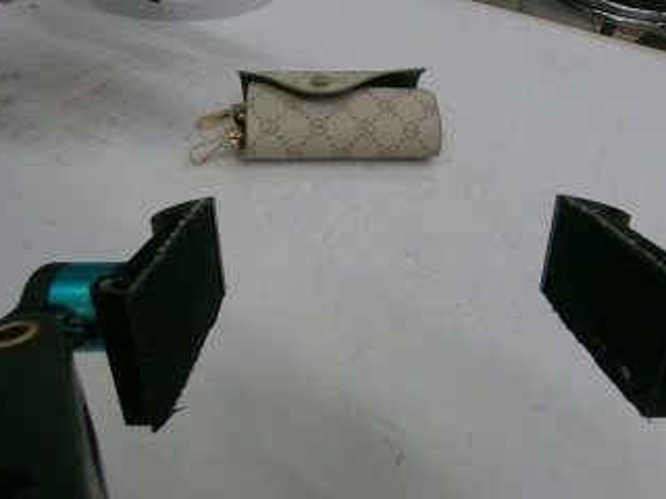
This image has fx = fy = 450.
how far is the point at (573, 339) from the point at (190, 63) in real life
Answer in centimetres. Somewhere around 27.9 cm.
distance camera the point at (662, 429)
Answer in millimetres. About 147 mm from the camera.
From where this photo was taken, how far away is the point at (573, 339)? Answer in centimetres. The camera is 16.9 cm from the point at (573, 339).
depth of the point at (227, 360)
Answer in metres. Depth: 0.159 m.
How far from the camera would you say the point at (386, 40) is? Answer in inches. I'd say 13.7 in.
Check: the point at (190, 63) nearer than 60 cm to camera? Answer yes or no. yes
